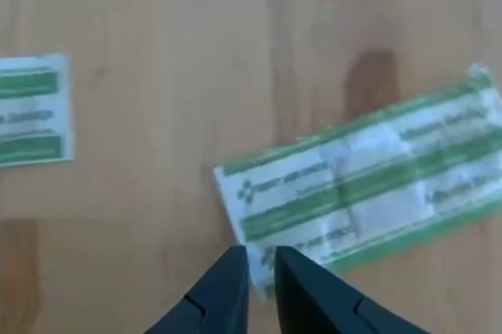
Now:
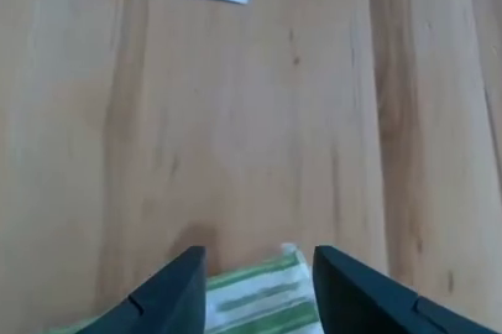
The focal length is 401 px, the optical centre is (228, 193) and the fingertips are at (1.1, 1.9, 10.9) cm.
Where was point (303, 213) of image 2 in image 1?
[487, 35]
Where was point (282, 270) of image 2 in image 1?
[469, 93]
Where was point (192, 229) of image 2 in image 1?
[366, 55]
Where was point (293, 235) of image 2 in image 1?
[478, 57]
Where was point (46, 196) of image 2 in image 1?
[207, 29]
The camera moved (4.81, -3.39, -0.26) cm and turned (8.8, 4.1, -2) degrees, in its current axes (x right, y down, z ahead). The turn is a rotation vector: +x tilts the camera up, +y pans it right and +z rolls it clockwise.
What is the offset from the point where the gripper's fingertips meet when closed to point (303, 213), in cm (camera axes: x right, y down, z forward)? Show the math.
Match in image 1: (487, 35)
Lens distortion: small
Without the rotation = (487, 35) rotated by (-8.8, -4.1, 2) degrees = (442, 115)
Disparity in x = 442 − 303 = 139 px
Pixels from centre = 442 − 228 = 214 px
Depth = (focal length × move right − pixels from centre × move ahead) ÷ disparity = (401 × 4.81 − 214 × (-0.26)) ÷ 139 = (1928.81 − (-55.64)) ÷ 139 = 1984.45 ÷ 139 = 14.3 cm
Right of the camera = (x − centre x) × depth ÷ focal length = (303 − 228) × 14.3 ÷ 401 = 2.7 cm
Down from the camera = (y − centre y) × depth ÷ focal length = (213 − 193) × 14.3 ÷ 401 = 0.7 cm
Offset = (right, down, depth) − fingertips = (2.7, 0.7, 14.3) − (1.1, 1.9, 10.9) = (1.6, -1.2, 3.4) cm
Would the fingertips close on that exact spot? no
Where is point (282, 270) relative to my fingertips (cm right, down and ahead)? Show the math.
Match in image 1: (469, 93)
Lens distortion: small
Without the rotation = (469, 93) rotated by (-8.8, -4.1, 2) degrees = (428, 166)
Disparity in x = 428 − 282 = 146 px
Pixels from centre = 428 − 228 = 200 px
Depth = (focal length × move right − pixels from centre × move ahead) ÷ disparity = (401 × 4.81 − 200 × (-0.26)) ÷ 146 = (1928.81 − (-52)) ÷ 146 = 1980.81 ÷ 146 = 13.6 cm
Right of the camera = (x − centre x) × depth ÷ focal length = (282 − 228) × 13.6 ÷ 401 = 1.8 cm
Down from the camera = (y − centre y) × depth ÷ focal length = (270 − 193) × 13.6 ÷ 401 = 2.6 cm
Offset = (right, down, depth) − fingertips = (1.8, 2.6, 13.6) − (1.1, 1.9, 10.9) = (0.7, 0.7, 2.7) cm
Would the fingertips close on that exact spot? no
